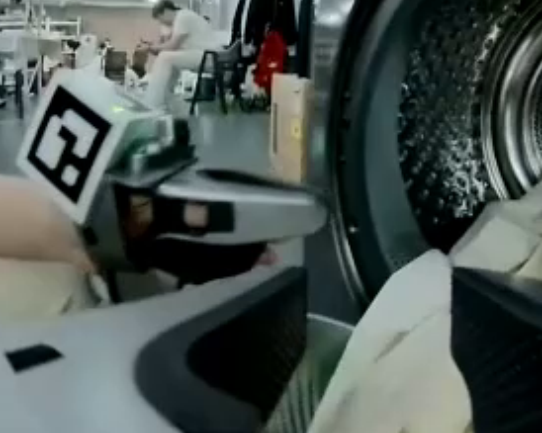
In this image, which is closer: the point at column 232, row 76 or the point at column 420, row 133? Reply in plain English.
The point at column 420, row 133 is nearer the lens.
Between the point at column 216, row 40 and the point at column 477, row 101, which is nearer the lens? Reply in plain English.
the point at column 477, row 101
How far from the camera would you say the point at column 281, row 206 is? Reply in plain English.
Roughly 19.2 cm.
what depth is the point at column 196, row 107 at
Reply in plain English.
About 330.8 cm from the camera.
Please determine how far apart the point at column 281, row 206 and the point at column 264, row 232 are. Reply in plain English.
It's about 1.9 cm.
